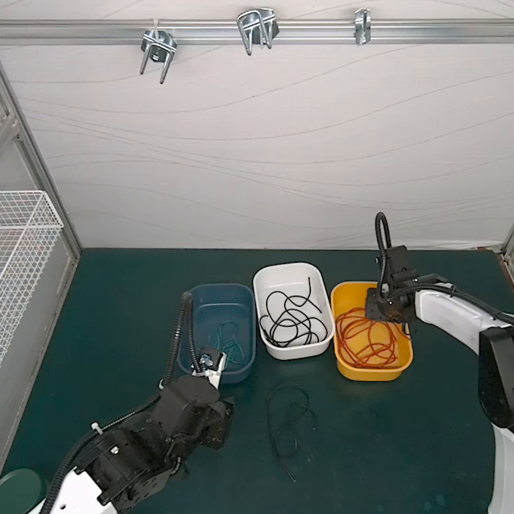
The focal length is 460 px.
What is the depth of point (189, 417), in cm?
53.9
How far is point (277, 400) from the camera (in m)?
0.96
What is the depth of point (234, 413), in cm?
69.6
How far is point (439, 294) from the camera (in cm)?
71.8
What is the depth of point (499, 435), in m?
0.60
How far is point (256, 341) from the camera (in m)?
0.97
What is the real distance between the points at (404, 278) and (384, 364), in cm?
25.4
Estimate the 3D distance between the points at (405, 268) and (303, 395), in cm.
34.6
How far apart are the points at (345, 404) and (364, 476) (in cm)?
15.4
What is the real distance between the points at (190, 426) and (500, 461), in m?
0.43
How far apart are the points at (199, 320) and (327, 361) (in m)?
0.32
